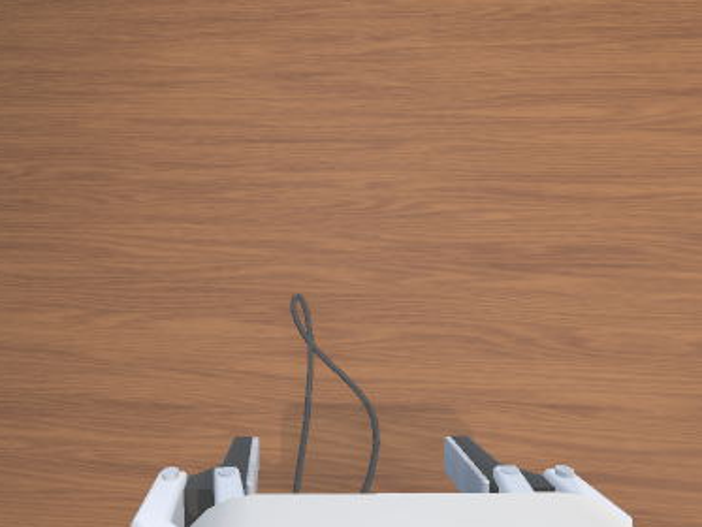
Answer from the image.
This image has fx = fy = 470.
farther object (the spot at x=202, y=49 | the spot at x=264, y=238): the spot at x=202, y=49
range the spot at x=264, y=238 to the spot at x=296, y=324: 4.1 inches
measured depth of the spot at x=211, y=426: 16.7 inches
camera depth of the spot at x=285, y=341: 17.9 inches
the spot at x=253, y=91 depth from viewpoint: 22.4 inches
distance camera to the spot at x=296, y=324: 18.0 inches
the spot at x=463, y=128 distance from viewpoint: 21.7 inches
